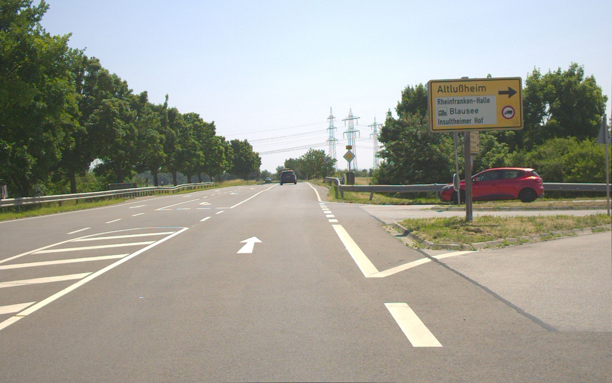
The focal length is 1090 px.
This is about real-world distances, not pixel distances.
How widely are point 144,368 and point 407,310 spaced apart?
4.14m

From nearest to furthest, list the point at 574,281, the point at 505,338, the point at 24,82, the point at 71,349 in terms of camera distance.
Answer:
the point at 71,349, the point at 505,338, the point at 574,281, the point at 24,82

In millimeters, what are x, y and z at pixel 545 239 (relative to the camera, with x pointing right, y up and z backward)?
(5072, -1081, -22915)

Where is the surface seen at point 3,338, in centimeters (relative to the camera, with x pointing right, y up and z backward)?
(-273, -136, -995)

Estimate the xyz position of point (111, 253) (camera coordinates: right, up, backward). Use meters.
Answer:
(-3.50, -1.19, -19.82)

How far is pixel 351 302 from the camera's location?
1260 centimetres

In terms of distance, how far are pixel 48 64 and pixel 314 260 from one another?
29510mm

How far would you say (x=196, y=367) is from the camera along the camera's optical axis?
8511mm

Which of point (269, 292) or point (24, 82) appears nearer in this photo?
point (269, 292)

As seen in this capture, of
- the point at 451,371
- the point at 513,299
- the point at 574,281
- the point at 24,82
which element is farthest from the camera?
the point at 24,82

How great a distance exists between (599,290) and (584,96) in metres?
63.9

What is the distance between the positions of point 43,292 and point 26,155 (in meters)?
38.6

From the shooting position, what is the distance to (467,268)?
17.1 m

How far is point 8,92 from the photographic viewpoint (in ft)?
146

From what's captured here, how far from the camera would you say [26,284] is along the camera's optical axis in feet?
47.8

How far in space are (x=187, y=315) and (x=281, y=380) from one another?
3.64 m

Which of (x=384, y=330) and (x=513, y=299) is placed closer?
(x=384, y=330)

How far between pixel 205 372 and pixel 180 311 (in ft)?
11.6

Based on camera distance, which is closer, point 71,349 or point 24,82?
point 71,349

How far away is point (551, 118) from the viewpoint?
2998 inches

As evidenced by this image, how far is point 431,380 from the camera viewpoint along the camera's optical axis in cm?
804

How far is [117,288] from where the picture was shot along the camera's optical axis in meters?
14.1

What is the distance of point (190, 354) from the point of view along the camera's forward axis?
30.0ft
